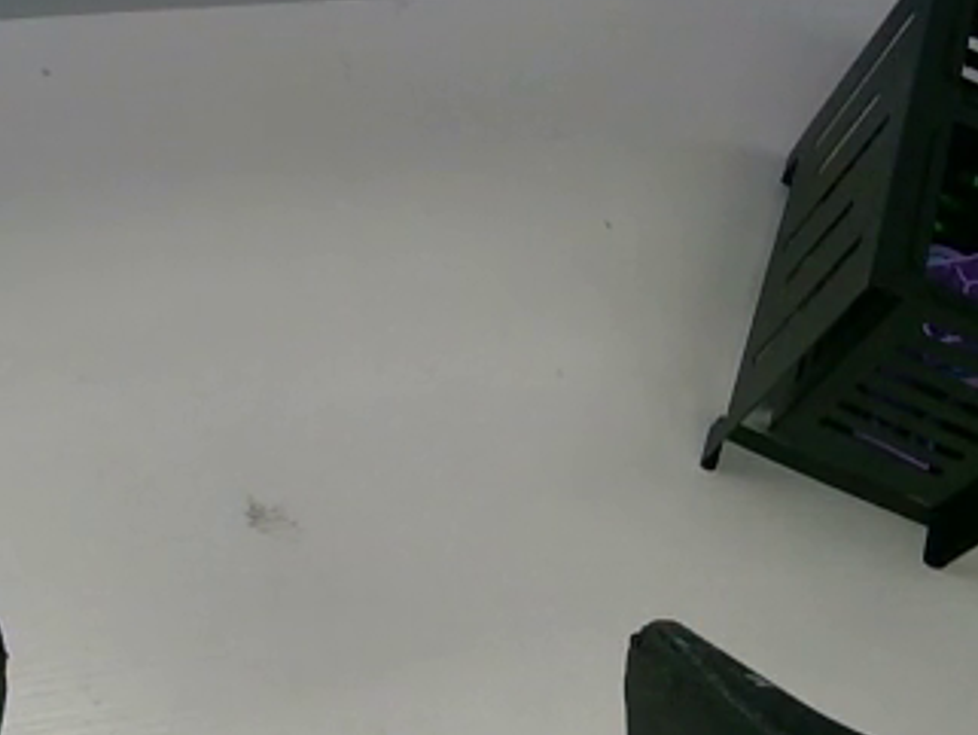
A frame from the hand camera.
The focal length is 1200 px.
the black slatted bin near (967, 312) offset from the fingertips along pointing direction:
20.3 centimetres
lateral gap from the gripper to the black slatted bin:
Right 19.8 centimetres
